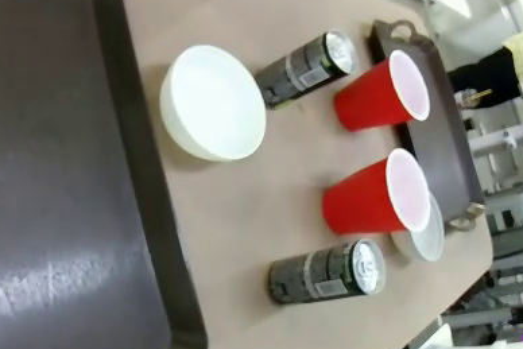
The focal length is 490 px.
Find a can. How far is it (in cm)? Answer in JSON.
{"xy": [324, 59], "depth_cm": 47.9}
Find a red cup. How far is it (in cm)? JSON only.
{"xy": [390, 96], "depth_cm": 59.5}
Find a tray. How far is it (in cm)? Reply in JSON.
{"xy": [6, 278], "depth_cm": 31.8}
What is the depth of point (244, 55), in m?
0.56
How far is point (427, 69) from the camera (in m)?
0.96
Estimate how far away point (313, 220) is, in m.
0.58
